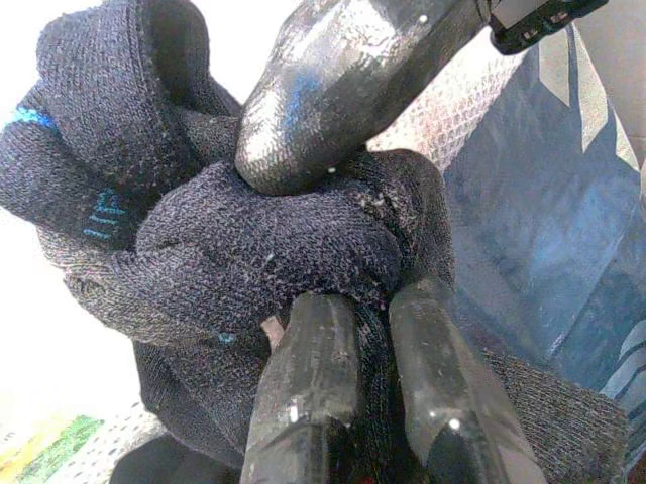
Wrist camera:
[request] I wonder if pixel [452, 86] is further away from the camera than pixel [513, 112].
[reply] No
[request] is pixel [195, 219] further away than 18 cm from cam
[reply] No
[request] Distance from pixel [135, 324] to pixel [513, 112] (centimeters)?
[reply] 28.2 cm
[request] depth from camera for pixel [135, 324]
Answer in centimeters.
[reply] 8.2 cm
[request] How far are pixel [452, 86] and pixel [350, 290] from each other (centimeters)?
[reply] 18.6 cm
